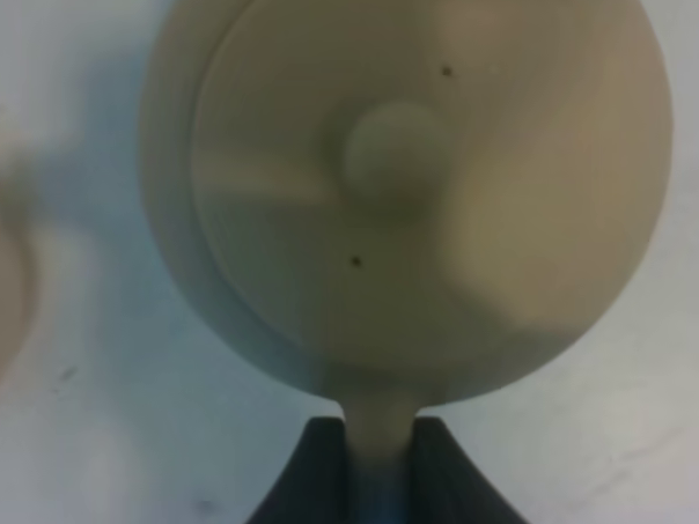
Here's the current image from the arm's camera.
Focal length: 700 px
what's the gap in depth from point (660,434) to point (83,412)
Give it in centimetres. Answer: 4.0
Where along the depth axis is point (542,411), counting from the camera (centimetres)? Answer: 24.3
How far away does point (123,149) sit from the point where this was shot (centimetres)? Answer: 25.8
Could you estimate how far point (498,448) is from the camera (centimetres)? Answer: 24.7
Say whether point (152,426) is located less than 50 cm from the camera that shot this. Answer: Yes.
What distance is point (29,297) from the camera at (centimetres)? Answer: 26.5
